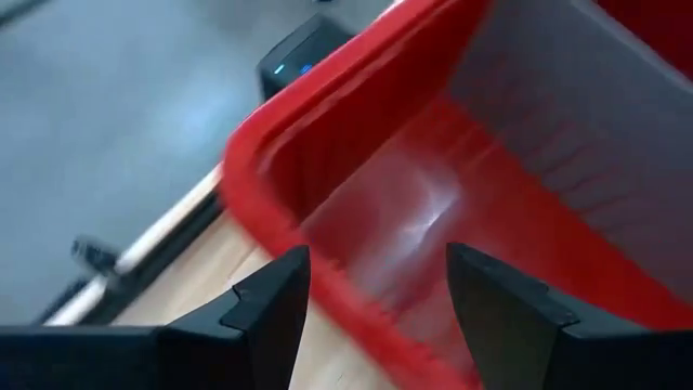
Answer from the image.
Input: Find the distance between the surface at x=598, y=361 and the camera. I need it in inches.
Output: 2.0 inches
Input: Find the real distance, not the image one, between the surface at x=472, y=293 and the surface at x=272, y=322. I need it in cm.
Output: 4.9 centimetres
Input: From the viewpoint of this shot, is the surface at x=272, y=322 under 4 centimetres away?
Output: no
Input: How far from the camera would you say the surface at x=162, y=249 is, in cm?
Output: 35.1 centimetres
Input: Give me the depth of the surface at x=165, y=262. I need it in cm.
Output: 35.1 centimetres
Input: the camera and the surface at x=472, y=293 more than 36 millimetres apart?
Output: yes
